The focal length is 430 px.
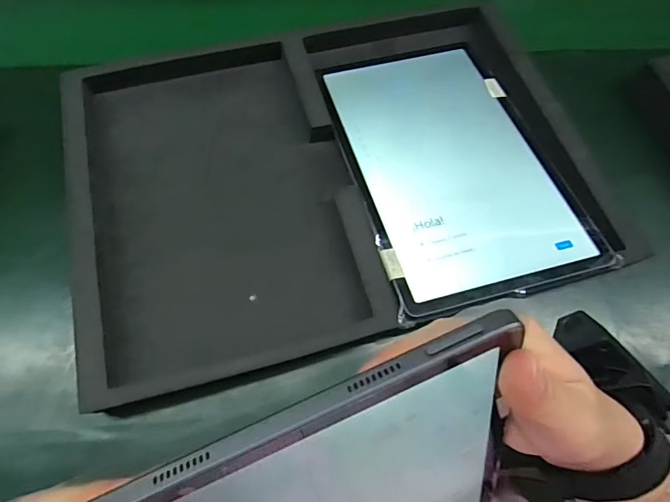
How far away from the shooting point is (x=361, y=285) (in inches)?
12.68

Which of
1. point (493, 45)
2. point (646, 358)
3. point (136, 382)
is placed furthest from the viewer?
point (493, 45)

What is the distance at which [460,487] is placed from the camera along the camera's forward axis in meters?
0.344

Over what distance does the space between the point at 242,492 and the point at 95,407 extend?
4.81 inches

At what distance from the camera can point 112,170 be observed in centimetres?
34.5

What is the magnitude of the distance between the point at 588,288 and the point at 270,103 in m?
0.320

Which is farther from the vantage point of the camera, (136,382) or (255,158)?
(255,158)

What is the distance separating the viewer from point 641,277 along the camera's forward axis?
0.373m

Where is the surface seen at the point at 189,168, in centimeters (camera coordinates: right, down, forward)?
(-13.3, -7.6, 37.1)

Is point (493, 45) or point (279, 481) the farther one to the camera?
point (493, 45)

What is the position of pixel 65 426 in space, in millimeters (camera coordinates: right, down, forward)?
(-192, 124, 298)

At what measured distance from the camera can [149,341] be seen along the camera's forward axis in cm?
31.0

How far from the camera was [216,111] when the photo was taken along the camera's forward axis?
1.273 feet

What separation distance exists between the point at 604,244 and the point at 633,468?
0.168 m

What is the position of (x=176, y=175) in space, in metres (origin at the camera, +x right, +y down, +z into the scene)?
(-0.143, -0.069, 0.366)

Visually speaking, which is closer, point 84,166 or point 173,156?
point 84,166

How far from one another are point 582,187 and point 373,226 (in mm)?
177

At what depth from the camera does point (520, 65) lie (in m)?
0.403

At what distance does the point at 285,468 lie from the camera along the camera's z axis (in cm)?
33.5

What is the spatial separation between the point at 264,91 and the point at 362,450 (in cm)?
32.6

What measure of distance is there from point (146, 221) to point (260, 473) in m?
0.216

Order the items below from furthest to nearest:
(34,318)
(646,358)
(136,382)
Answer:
(646,358) > (34,318) > (136,382)

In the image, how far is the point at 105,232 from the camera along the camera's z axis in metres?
0.329
